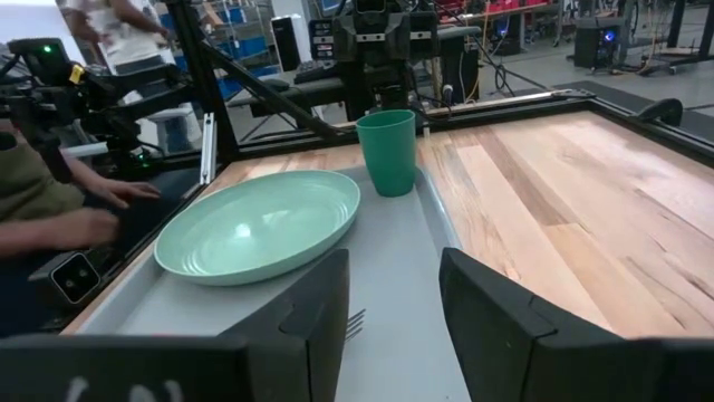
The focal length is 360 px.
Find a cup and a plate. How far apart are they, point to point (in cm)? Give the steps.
Cup: at (391, 132), depth: about 46.0 cm
Plate: at (253, 230), depth: about 47.6 cm
Offset in the image plane: about 21.9 cm
Depth offset = 47.6 - 46.0 = 1.6 cm
Distance = sqrt(offset in the image plane^2 + depth offset^2) = sqrt(21.9^2 + 1.6^2) = 22.0 cm
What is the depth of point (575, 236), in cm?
36.0
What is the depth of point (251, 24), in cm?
448.1
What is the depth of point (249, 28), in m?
4.490
